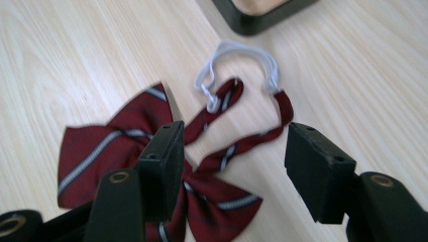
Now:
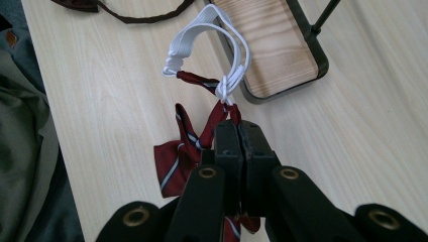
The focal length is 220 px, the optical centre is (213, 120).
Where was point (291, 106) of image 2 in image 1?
[297, 32]
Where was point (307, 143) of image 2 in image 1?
[329, 78]
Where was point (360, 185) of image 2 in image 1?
[413, 121]
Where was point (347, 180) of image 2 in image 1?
[394, 119]
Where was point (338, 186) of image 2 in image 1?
[383, 128]
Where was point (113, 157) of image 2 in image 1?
[53, 145]
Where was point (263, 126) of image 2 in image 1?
[266, 65]
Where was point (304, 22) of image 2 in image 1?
out of view
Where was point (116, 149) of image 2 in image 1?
[57, 132]
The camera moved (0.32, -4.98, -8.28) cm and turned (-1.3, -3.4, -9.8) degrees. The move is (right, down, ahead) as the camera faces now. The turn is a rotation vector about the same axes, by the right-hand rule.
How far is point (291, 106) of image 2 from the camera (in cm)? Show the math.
Match in image 1: (297, 32)
Lens distortion: small
Without the rotation = (297, 32) rotated by (1.3, 3.4, 9.8) degrees = (328, 41)
Shift in y = 41 - 106 = -65 px
Pixels from centre = 41 - 120 = -79 px
Depth = (focal length * move down - pixels from centre * move ahead) / shift = (220 * (-4.98) - (-79) * (-8.28)) / (-65) = (-1095.6 - 654.12) / (-65) = -1749.72 / (-65) = 26.9 cm
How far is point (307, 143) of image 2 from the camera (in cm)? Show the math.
Match in image 1: (329, 78)
Lens distortion: small
Without the rotation = (329, 78) rotated by (1.3, 3.4, 9.8) degrees = (353, 94)
Shift in y = 94 - 143 = -49 px
Pixels from centre = 94 - 120 = -26 px
Depth = (focal length * move down - pixels from centre * move ahead) / shift = (220 * (-4.98) - (-26) * (-8.28)) / (-49) = (-1095.6 - 215.28) / (-49) = -1310.88 / (-49) = 26.8 cm
